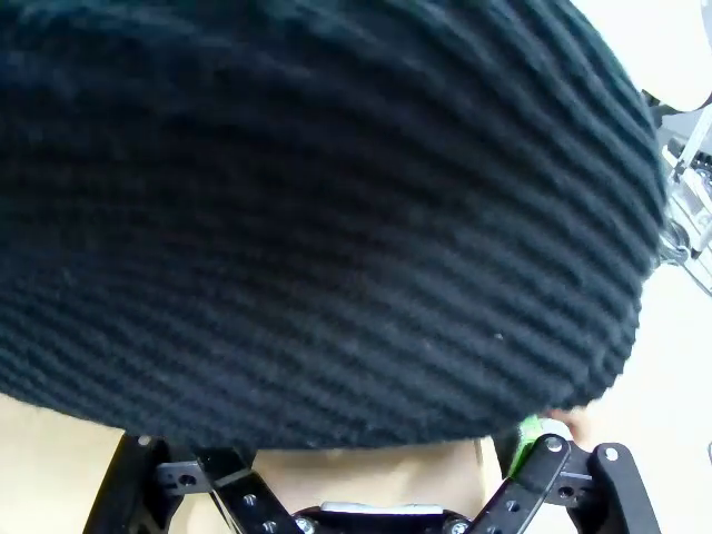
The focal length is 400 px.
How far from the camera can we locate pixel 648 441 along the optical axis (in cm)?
38.4

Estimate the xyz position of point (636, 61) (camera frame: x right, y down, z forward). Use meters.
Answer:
(0.376, -0.283, 0.391)

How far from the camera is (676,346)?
492mm

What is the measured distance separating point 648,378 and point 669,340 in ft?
0.347

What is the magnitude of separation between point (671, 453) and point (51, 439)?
2.151 feet

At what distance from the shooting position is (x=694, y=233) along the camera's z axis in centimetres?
67.6

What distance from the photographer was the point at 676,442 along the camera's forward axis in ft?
1.248

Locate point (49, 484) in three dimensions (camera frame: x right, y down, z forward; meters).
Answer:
(-0.204, 0.141, 0.184)

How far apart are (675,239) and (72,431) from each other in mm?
989

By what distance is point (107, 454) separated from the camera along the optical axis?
211mm

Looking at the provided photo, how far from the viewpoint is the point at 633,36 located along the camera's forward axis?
37.8cm

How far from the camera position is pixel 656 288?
1.899 feet

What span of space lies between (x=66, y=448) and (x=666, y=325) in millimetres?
779

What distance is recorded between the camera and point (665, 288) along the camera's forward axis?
58.3 centimetres

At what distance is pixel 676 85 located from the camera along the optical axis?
34.9cm

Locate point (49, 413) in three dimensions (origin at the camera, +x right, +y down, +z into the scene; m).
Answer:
(-0.222, 0.102, 0.219)
